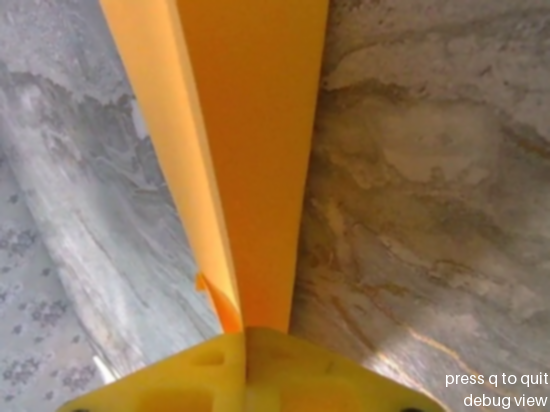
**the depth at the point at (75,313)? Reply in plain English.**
About 722 millimeters from the camera.

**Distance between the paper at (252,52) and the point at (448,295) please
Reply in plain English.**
62 millimeters or so.

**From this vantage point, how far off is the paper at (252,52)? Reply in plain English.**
The camera is 94 millimeters from the paper at (252,52).

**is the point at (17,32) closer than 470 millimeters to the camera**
yep

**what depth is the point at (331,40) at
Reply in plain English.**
96 millimeters from the camera.

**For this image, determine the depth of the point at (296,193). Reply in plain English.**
I'd estimate 115 millimeters.

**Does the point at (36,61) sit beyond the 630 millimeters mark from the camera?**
nope

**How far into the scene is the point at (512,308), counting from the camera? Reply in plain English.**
92 millimeters.

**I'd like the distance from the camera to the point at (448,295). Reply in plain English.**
I'd say 103 millimeters.

